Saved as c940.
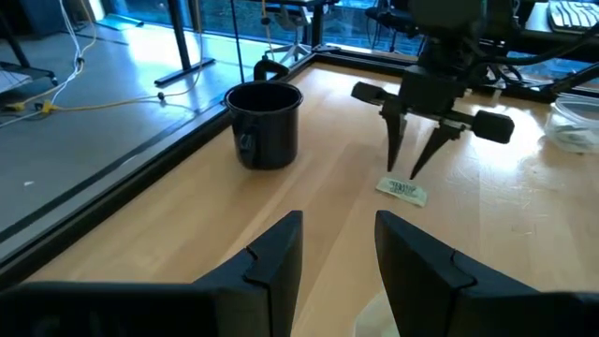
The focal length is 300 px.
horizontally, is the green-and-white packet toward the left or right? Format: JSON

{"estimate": "right"}

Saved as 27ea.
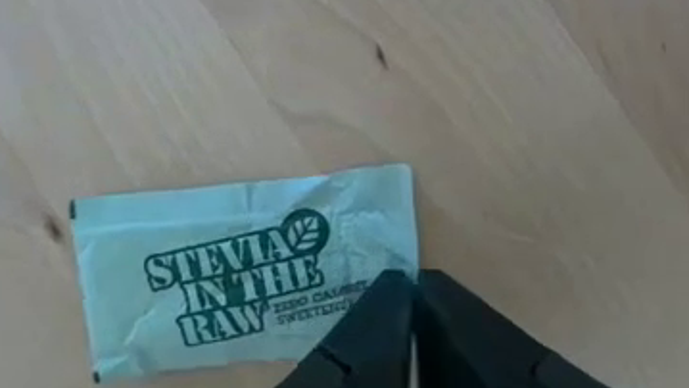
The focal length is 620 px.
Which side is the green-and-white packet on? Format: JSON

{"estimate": "left"}

